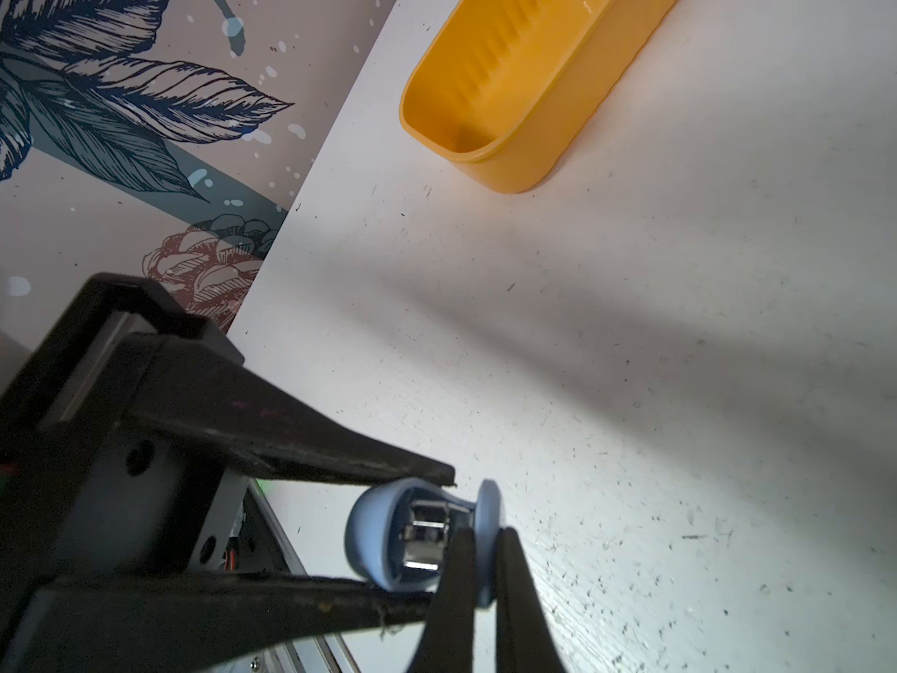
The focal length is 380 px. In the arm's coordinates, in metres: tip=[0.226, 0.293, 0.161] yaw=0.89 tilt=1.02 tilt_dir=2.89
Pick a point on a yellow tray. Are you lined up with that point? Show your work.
Yellow tray: pixel (518, 68)
Spot straight below the gripper: (631, 525)
Error right in the image: about -0.044 m
Error up in the image: about 0.379 m
Image right, in the arm's axes = (cos(yaw), sin(yaw)) = (cos(0.89), sin(0.89)) = (0.629, 0.777)
Image up, in the arm's axes = (-sin(yaw), cos(yaw)) = (-0.777, 0.629)
Move = error right * image right + error up * image up = -0.044 * (0.629, 0.777) + 0.379 * (-0.777, 0.629) = (-0.322, 0.204) m
Target = tip + move = (0.226, 0.293) + (-0.322, 0.204) = (-0.096, 0.497) m
Length of the move = sqrt((-0.322)^2 + 0.204^2) = 0.381 m
Lined up (within 0.02 m)? 0.381 >= 0.02, so no
